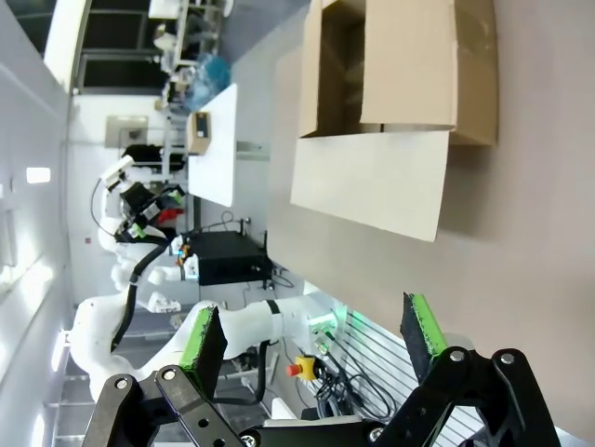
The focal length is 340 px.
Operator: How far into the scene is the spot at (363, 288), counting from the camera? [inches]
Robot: 25.1
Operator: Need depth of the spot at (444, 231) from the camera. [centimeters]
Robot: 46.4
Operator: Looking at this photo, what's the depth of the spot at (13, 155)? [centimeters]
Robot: 271.1
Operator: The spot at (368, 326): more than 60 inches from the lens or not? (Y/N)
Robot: N.
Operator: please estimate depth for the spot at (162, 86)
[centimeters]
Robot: 445.2
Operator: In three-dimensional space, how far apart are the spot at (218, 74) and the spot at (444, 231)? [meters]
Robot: 3.303
